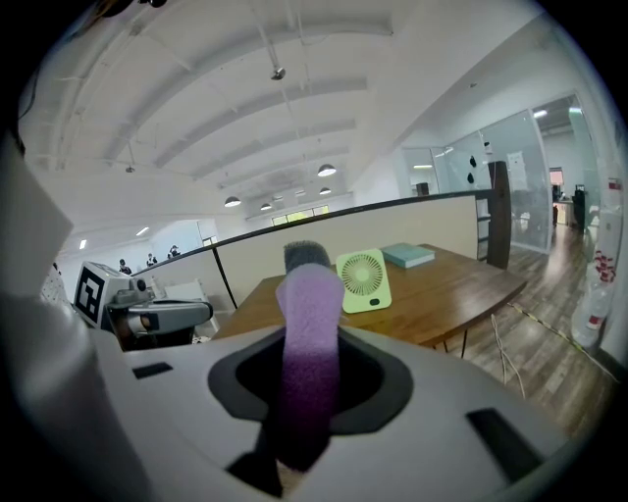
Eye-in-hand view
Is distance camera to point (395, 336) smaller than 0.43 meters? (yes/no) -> yes
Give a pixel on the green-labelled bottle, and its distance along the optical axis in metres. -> can't see any green-labelled bottle
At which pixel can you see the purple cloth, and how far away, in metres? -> (308, 323), 0.08 meters
